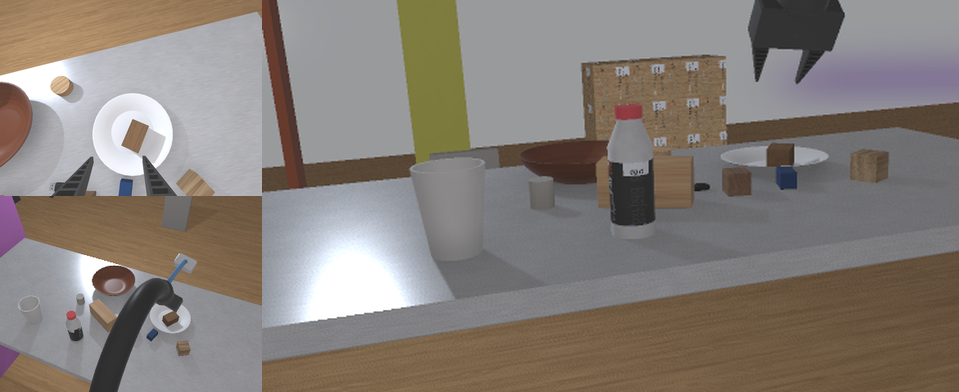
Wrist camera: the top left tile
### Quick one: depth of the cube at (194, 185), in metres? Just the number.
0.228

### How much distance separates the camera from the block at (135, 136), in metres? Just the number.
0.259

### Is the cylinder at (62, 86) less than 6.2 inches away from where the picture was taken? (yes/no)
No

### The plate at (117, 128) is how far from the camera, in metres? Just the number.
0.298

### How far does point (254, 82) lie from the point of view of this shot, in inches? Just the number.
12.2

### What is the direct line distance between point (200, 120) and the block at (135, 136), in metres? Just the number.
0.147

